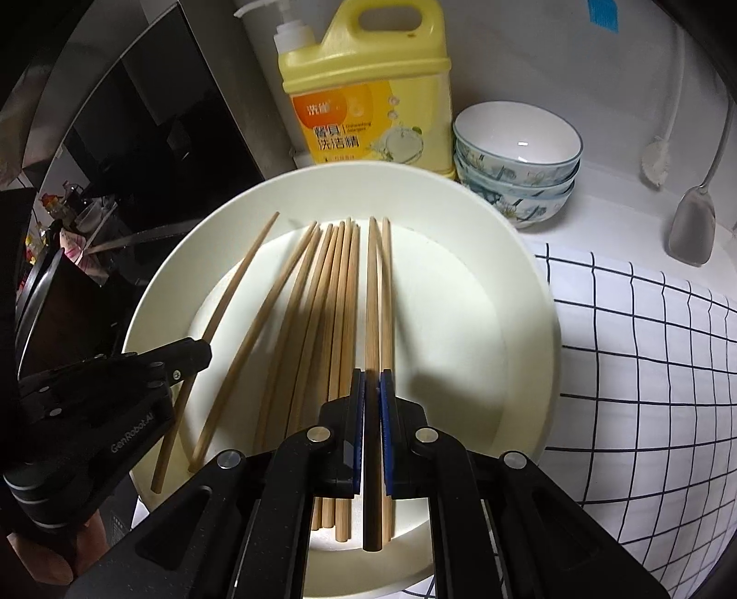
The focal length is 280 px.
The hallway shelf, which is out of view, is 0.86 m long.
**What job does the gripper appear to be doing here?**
It seems to be picking up wooden chopsticks from a large round basin.

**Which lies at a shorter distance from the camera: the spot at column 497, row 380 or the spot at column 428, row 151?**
spot at column 497, row 380

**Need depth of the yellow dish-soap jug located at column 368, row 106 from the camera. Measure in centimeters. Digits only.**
18.3

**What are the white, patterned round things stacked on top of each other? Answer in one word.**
Bowls

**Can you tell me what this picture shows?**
A black gripper holds a chopstick over a pale round basin of chopsticks, with a yellow jug, stacked bowls and a black-and-white checked cloth nearby.

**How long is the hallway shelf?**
0.86 m

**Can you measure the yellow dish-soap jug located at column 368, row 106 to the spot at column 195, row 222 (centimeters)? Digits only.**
32.0

